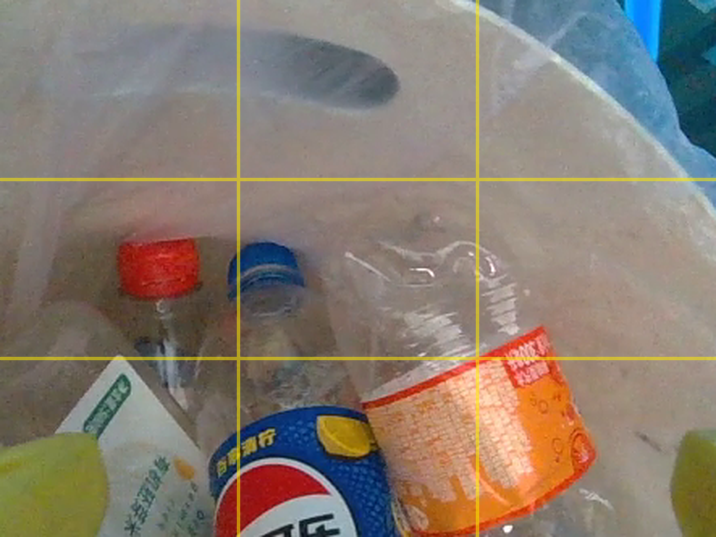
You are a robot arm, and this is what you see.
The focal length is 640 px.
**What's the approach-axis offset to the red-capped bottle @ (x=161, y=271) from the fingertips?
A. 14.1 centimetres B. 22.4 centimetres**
A

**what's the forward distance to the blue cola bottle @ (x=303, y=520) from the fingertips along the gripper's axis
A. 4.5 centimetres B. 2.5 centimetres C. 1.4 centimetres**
A

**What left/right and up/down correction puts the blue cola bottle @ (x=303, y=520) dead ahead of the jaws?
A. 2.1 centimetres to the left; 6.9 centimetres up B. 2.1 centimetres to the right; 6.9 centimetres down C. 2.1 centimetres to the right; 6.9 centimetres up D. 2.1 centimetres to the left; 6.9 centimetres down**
D

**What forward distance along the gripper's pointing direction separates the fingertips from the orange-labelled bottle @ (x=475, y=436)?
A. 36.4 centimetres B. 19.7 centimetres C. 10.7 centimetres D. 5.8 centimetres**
D

